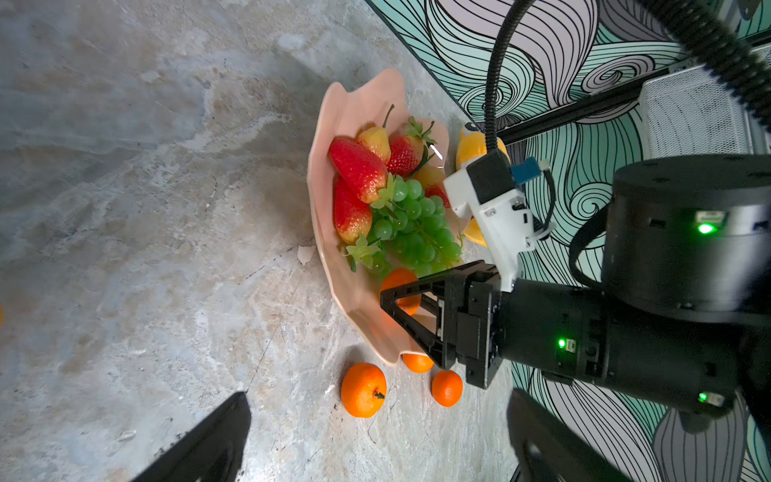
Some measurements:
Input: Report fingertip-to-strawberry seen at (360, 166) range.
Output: 0.165 m
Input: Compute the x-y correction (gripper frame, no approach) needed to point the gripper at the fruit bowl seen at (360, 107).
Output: left by 0.014 m; up by 0.084 m
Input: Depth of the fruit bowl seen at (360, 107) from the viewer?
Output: 0.243 m
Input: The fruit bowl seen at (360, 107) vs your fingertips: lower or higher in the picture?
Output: higher
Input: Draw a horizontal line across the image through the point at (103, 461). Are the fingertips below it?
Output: no
